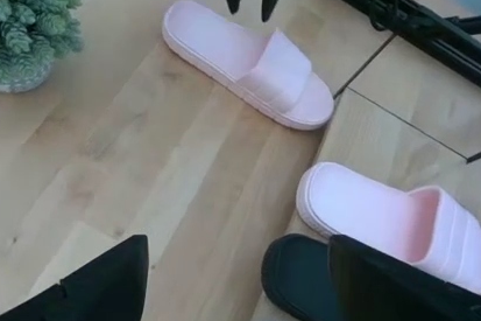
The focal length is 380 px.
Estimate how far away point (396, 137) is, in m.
0.50
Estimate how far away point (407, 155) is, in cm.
49.2
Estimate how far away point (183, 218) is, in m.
0.43
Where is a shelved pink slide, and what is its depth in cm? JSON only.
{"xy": [405, 220], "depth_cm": 40.9}
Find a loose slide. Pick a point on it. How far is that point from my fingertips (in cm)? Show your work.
Where the fingertips would meet: at (244, 255), depth: about 11.0 cm
Loose slide: at (248, 62), depth: about 49.1 cm
Forward = object depth - fingertip depth = 49.1 - 11.0 = 38.1 cm
Right of the fingertips: about 4.1 cm
Down from the fingertips: about -18.5 cm
Total distance = sqrt(forward^2 + right^2 + down^2) = sqrt(38.1^2 + 4.1^2 + (-18.5)^2) = 42.6 cm
